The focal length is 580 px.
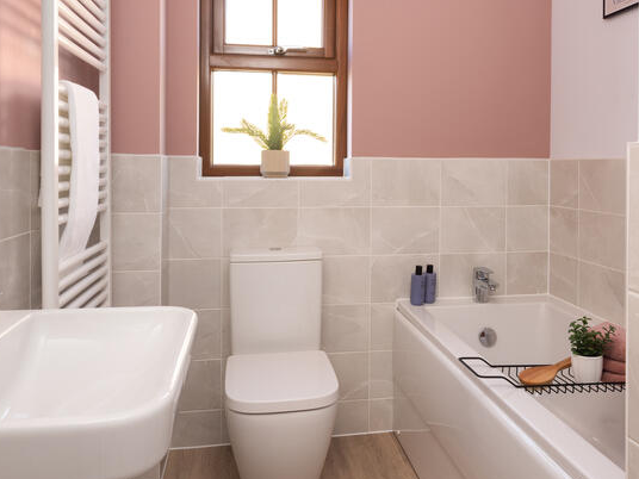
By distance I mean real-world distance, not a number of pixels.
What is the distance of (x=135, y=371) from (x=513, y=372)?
61.1 inches

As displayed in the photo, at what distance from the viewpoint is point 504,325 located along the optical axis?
2594 millimetres

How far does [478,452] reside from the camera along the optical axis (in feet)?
5.47

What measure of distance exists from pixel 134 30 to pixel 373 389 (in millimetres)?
1807

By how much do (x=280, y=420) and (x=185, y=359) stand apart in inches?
39.5

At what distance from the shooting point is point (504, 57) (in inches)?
102

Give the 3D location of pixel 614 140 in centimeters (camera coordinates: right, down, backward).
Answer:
(118, -40, -220)

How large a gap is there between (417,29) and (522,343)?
4.89 feet

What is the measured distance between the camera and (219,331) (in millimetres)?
2558

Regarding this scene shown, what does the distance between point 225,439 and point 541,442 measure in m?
1.58

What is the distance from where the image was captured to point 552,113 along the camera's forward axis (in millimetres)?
2628

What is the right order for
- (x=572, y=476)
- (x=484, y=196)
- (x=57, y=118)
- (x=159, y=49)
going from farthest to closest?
(x=484, y=196)
(x=159, y=49)
(x=57, y=118)
(x=572, y=476)

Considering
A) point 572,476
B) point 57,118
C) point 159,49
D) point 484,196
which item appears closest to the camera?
point 572,476

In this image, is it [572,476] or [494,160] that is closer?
[572,476]

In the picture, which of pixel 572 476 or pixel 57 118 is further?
pixel 57 118

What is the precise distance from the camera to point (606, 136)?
2251mm

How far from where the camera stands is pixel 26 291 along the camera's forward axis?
5.50ft

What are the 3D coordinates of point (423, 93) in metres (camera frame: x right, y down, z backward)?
(0.48, -0.67, -2.56)

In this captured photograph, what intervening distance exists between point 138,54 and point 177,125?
1.10 ft

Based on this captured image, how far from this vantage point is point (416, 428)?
2.35 meters

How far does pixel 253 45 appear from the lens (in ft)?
8.71

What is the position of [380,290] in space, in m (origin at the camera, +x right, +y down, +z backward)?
(0.28, 0.22, -2.62)

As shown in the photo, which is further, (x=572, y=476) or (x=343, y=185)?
(x=343, y=185)
